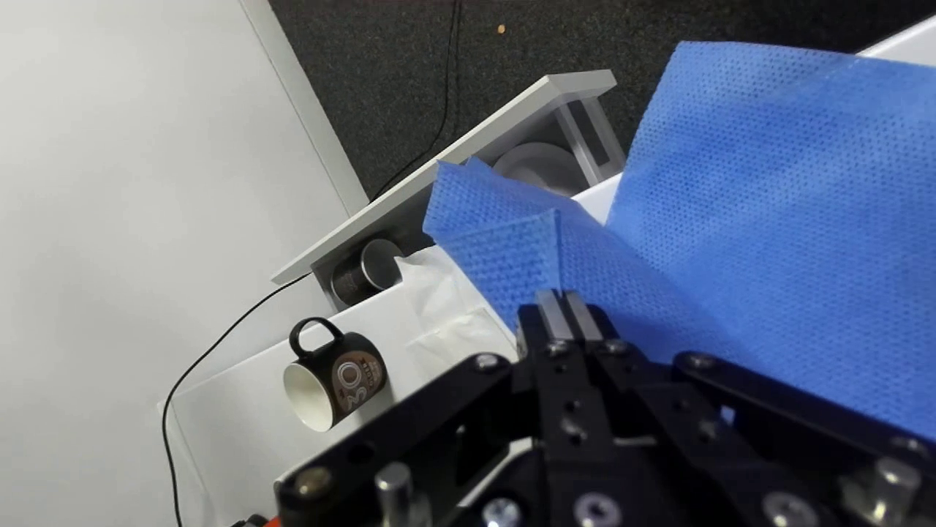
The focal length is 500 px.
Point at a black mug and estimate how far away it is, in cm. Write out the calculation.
Location: (336, 375)
Opposite edges: (287, 395), (365, 338)
Size in the image = √((365 − 287)² + (395 − 338)²) = 97 px
True size ≈ 11.3 cm
Distance from the camera = focal length × true size / size in the image = 500 × 11.3 / 97 = 58.2 cm
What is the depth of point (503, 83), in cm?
141.6
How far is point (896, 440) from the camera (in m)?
0.09
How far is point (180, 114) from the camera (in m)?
1.45
